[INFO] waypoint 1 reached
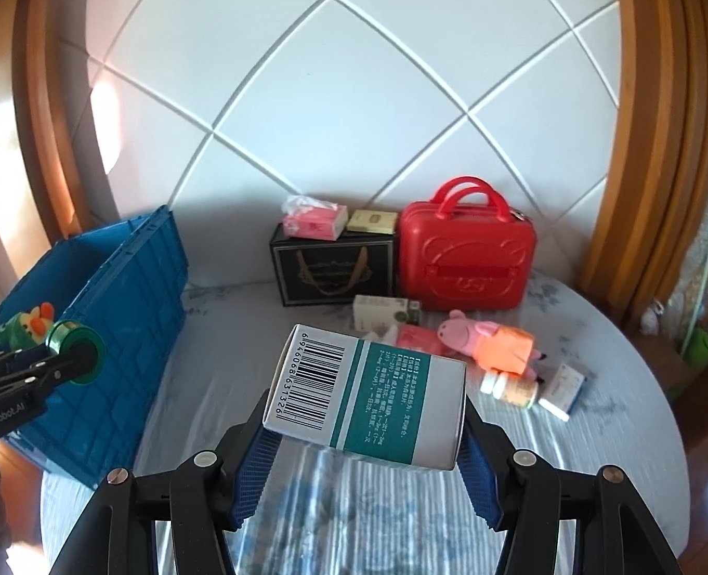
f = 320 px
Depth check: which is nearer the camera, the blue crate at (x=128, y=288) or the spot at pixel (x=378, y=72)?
the blue crate at (x=128, y=288)

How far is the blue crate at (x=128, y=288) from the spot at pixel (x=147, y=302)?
around 2.4 inches

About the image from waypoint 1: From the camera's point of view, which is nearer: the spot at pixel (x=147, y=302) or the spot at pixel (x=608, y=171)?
the spot at pixel (x=147, y=302)

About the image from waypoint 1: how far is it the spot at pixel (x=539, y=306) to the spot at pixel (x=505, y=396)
around 13.7 inches

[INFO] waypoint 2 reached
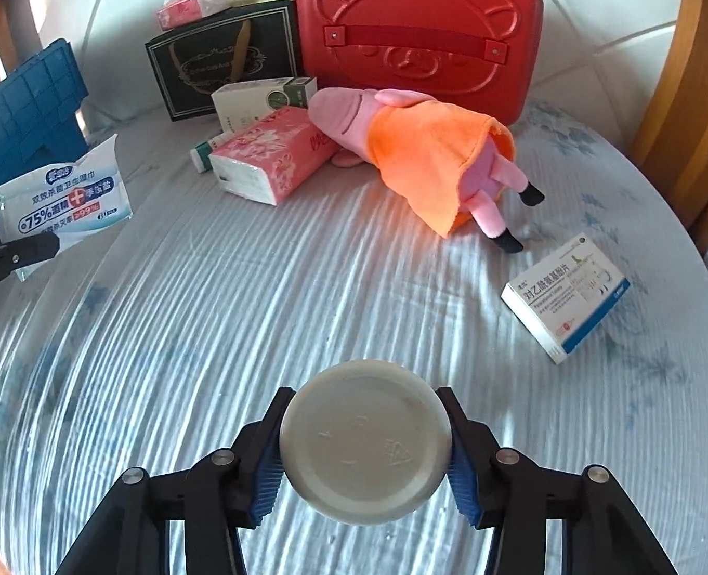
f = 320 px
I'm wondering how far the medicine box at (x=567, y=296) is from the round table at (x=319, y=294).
around 7.6 inches

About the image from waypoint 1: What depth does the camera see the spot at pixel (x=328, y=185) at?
around 29.4 inches

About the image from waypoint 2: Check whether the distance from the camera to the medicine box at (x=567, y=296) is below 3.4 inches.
nope

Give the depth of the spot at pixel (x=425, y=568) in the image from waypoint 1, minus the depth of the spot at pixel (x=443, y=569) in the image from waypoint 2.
6.8 inches

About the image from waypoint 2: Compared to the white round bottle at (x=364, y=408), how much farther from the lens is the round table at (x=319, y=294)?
around 6.0 inches

